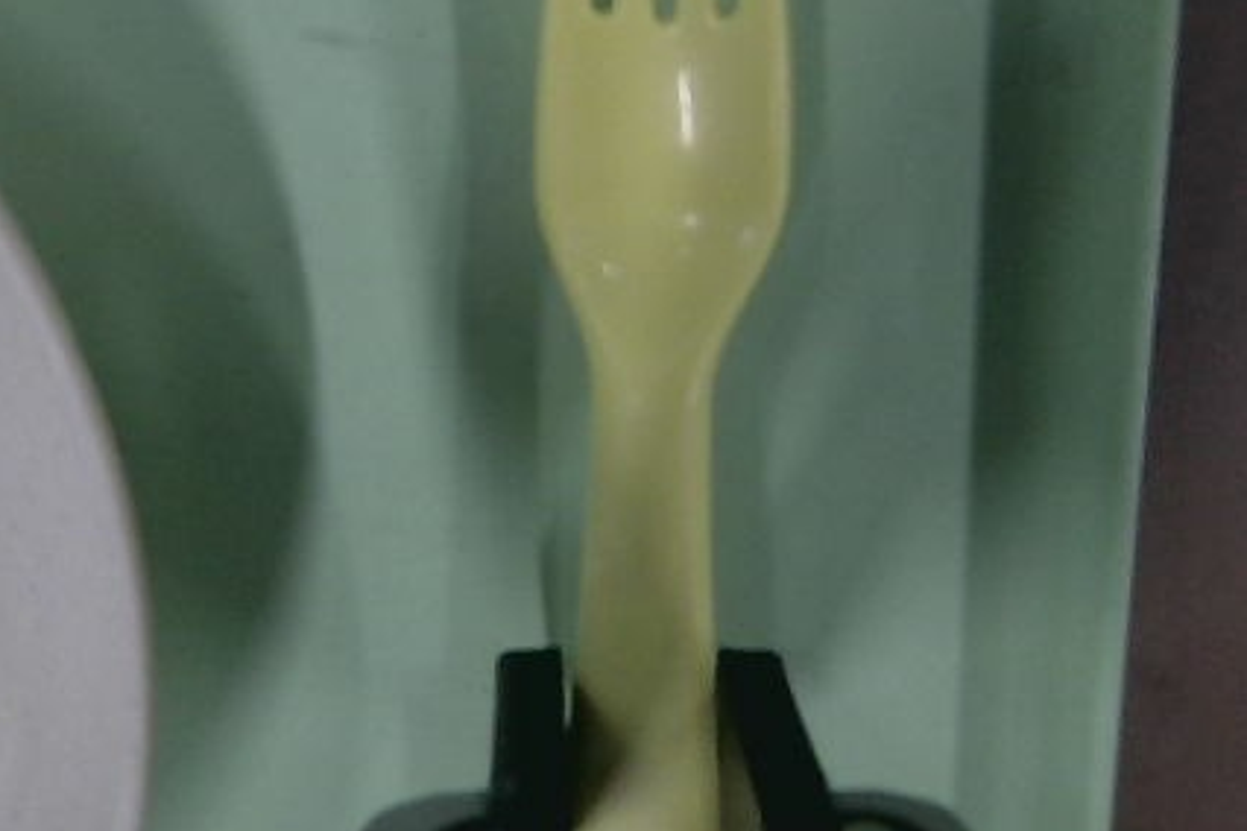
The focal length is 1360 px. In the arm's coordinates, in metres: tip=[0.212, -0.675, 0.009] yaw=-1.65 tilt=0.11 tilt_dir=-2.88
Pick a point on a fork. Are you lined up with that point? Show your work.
Fork: at (665, 115)
Where the gripper would land: (640, 742)
Offset right in the picture ≈ 0.003 m
Offset up in the picture ≈ 0.074 m
Picture right, in the arm's axes = (cos(yaw), sin(yaw)) = (cos(-1.65), sin(-1.65)) = (-0.079, -0.997)
Picture up, in the arm's axes = (-sin(yaw), cos(yaw)) = (0.997, -0.079)
Move = offset right × picture right + offset up × picture up = 0.003 × (-0.079, -0.997) + 0.074 × (0.997, -0.079) = (0.074, -0.009) m
Target = tip + move = (0.212, -0.675) + (0.074, -0.009) = (0.286, -0.684) m
Distance to move = √(0.074² + (-0.009)²) = 0.075 m
Lined up (within 0.02 m)? 0.075 ≥ 0.02, so no
